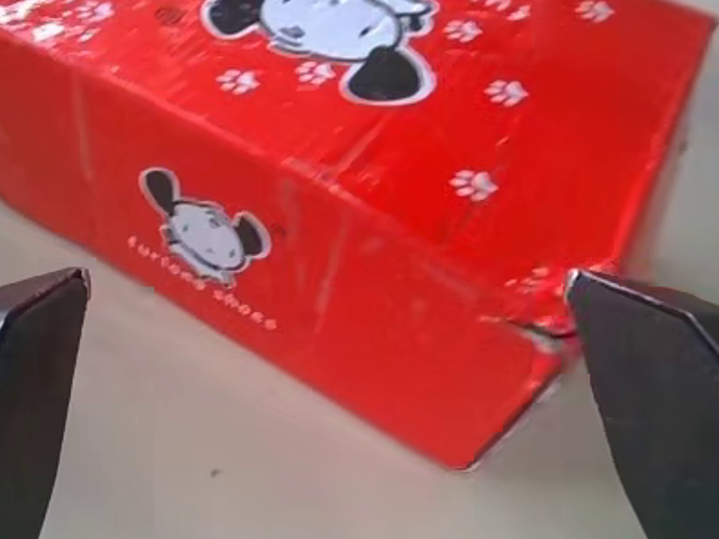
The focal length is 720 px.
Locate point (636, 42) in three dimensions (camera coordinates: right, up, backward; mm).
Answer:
(84, 70, -230)

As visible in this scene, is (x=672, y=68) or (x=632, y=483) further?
(x=672, y=68)

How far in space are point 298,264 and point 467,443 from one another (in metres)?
0.069

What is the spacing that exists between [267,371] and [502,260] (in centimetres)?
8.8

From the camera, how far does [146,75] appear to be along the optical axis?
0.184 m

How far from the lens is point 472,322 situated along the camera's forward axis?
0.575 feet

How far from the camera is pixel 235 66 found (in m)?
0.193

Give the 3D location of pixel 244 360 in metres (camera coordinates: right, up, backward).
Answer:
(-0.037, -0.029, -0.225)

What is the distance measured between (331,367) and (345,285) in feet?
0.116

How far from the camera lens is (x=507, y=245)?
17.5 centimetres

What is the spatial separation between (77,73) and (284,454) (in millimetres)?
122

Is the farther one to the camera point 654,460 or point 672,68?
point 672,68

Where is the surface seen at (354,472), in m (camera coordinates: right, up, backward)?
(-0.002, -0.059, -0.211)

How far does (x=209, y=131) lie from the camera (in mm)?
177

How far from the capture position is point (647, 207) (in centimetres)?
19.4

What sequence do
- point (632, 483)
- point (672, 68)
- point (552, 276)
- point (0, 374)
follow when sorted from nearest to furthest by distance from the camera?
point (0, 374) → point (632, 483) → point (552, 276) → point (672, 68)

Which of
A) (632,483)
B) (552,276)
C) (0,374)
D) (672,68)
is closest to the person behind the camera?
(0,374)

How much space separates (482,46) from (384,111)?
0.045 m

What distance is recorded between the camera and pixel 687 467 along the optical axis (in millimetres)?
80

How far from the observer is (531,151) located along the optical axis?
0.638ft

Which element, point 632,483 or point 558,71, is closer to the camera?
point 632,483

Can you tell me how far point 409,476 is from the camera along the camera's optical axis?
213 mm

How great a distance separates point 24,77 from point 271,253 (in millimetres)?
87
